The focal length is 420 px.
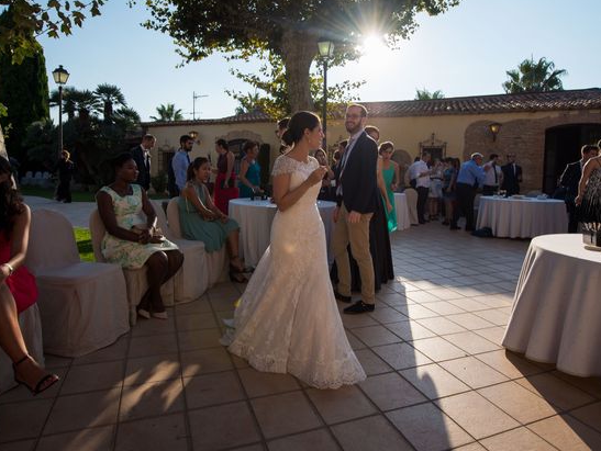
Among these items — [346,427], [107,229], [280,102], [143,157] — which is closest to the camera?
[346,427]

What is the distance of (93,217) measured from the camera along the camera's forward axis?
12.3ft

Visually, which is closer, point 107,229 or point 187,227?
point 107,229

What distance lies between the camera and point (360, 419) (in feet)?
7.67

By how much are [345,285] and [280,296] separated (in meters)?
1.74

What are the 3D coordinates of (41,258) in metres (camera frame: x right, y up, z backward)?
(-2.03, -0.26, -3.25)

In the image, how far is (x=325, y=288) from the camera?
8.94 feet

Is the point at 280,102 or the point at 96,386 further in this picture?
the point at 280,102

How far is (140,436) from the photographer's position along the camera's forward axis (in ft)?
7.05

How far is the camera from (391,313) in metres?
4.10

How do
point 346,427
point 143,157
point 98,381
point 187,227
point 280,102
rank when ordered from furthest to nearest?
point 280,102 → point 143,157 → point 187,227 → point 98,381 → point 346,427

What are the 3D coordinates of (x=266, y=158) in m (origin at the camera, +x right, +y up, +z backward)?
(-1.68, 3.30, -20.66)

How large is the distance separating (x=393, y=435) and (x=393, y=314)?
1921 millimetres

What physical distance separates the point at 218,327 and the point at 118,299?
86 cm

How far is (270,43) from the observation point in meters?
11.7

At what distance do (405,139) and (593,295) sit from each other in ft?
51.4

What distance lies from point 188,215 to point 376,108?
1616 centimetres

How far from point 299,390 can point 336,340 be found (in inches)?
15.1

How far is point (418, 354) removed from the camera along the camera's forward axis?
3.18m

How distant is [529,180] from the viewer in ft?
50.6

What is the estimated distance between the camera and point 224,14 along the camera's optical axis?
36.2 feet

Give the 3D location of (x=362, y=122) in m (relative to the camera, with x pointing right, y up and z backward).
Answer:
(0.58, 0.98, -4.01)

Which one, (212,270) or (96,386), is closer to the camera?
(96,386)
